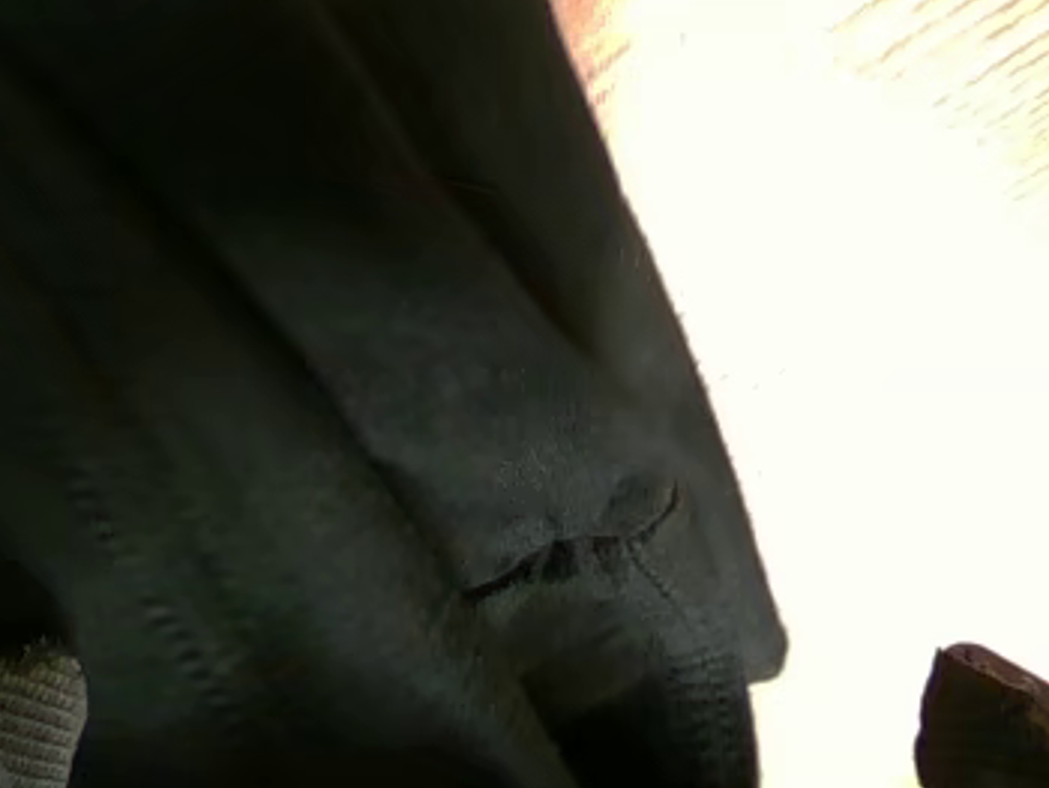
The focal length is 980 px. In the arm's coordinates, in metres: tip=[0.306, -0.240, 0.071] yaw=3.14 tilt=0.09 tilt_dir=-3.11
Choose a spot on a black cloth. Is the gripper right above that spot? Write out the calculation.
Black cloth: at (67, 97)
Spot straight below the gripper: (458, 368)
Gap right in the picture ≈ -0.053 m
Gap up in the picture ≈ 0.043 m
Picture right, in the arm's axes = (cos(yaw), sin(yaw)) = (cos(3.14), sin(3.14)) = (-1.000, 0.002)
Picture up, in the arm's axes = (-sin(yaw), cos(yaw)) = (-0.002, -1.000)
Move = gap right · picture right + gap up · picture up = -0.053 · (-1.000, 0.002) + 0.043 · (-0.002, -1.000) = (0.053, -0.043) m
Target = tip + move = (0.306, -0.240) + (0.053, -0.043) = (0.359, -0.283) m
Distance to move = √(0.053² + (-0.043)²) = 0.068 m
Lined up (within 0.02 m)? 0.068 ≥ 0.02, so no
